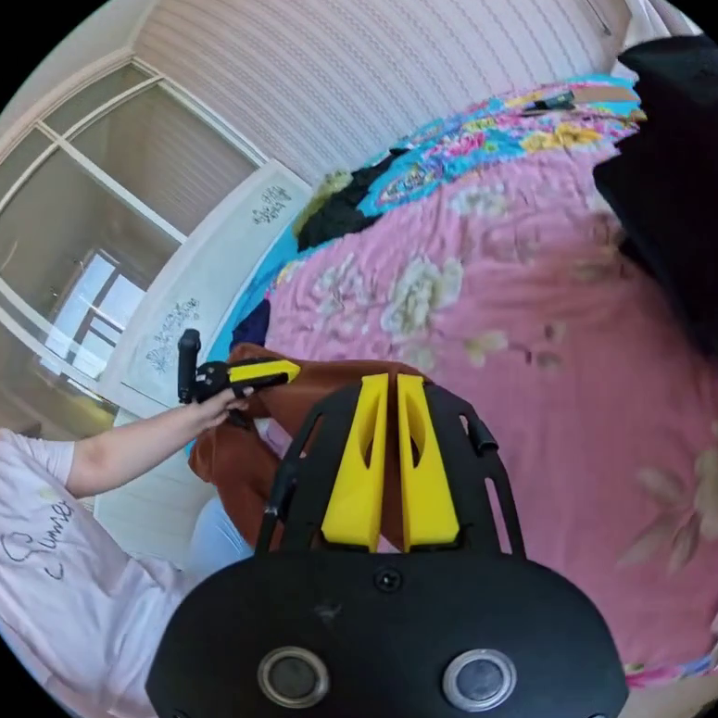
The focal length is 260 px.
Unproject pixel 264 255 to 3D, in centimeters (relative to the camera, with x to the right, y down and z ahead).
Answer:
(-58.6, -63.3, 149.5)

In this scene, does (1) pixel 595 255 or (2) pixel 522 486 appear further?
(1) pixel 595 255

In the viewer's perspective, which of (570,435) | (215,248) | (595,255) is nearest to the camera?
(570,435)

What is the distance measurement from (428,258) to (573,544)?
44.7cm

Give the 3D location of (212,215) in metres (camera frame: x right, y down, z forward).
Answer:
(-0.887, -0.853, 1.312)

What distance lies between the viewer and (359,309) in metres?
0.511

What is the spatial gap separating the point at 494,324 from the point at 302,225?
118.3 centimetres

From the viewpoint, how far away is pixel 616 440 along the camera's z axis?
137 mm

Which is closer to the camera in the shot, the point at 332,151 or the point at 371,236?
the point at 371,236

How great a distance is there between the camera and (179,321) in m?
1.179

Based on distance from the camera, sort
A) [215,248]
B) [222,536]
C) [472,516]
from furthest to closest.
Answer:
[215,248], [222,536], [472,516]

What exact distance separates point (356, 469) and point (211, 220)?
5.704ft

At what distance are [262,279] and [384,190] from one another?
79.4 centimetres

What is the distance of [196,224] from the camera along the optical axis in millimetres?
1334

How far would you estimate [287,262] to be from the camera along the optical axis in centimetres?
114.1

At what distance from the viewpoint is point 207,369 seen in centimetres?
35.5

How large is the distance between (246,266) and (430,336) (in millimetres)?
1419

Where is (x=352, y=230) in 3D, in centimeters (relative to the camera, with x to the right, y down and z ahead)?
(-2.8, -40.8, 77.8)

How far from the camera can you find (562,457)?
0.164 meters

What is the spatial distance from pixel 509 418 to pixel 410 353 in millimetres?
166

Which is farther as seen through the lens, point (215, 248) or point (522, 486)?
point (215, 248)

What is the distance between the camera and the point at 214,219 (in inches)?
51.80

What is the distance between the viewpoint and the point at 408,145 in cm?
100.1
